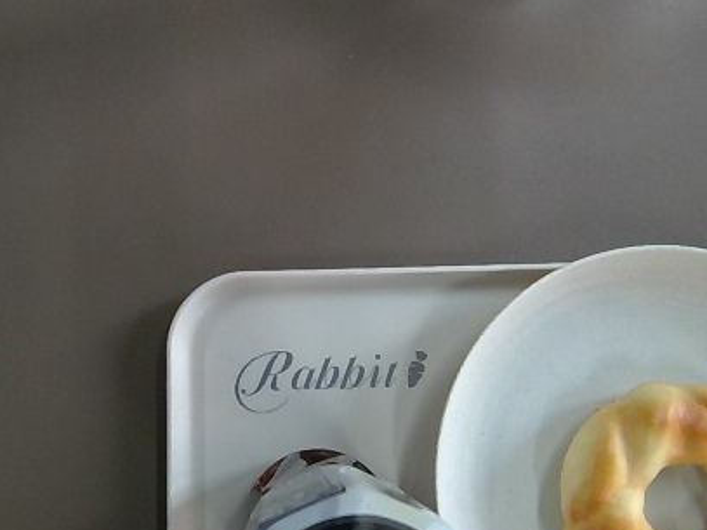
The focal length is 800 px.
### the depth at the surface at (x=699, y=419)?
Looking through the camera, the surface at (x=699, y=419) is about 34.5cm away.

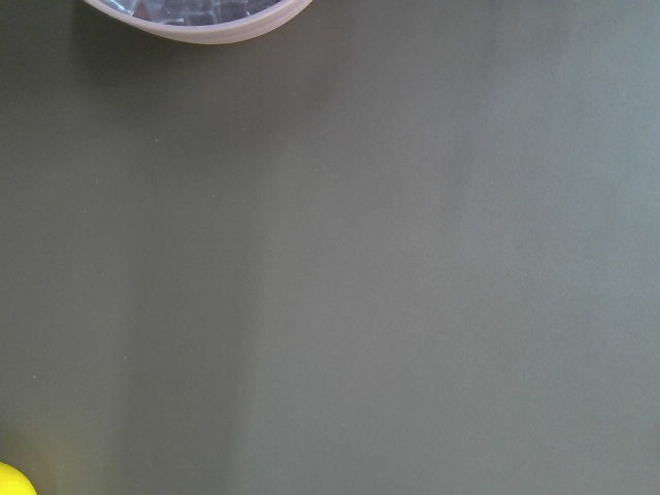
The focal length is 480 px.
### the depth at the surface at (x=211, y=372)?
Looking through the camera, the surface at (x=211, y=372) is about 36.2cm away.

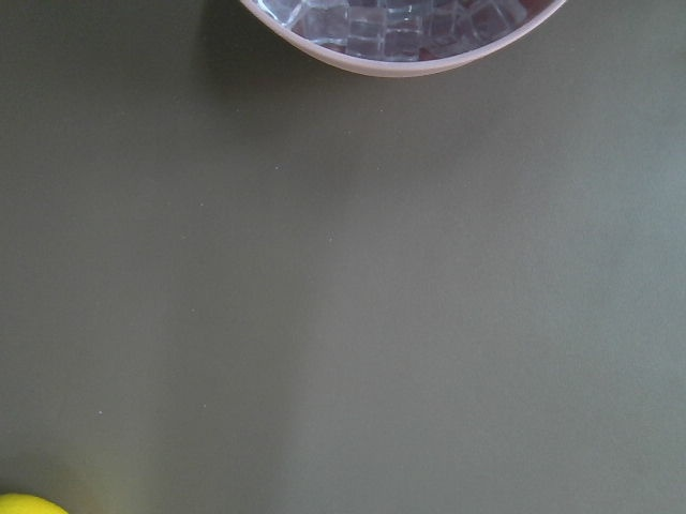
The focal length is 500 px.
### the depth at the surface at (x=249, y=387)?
Looking through the camera, the surface at (x=249, y=387) is about 33.1cm away.

